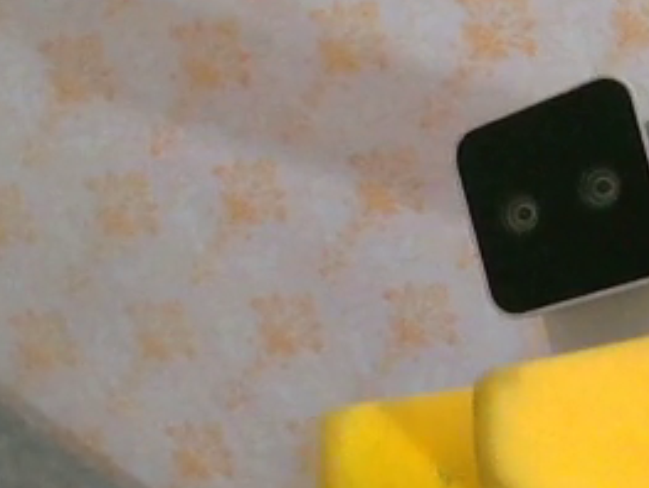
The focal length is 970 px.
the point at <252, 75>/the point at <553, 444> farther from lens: the point at <252, 75>
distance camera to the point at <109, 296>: 719 mm
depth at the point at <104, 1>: 676 mm
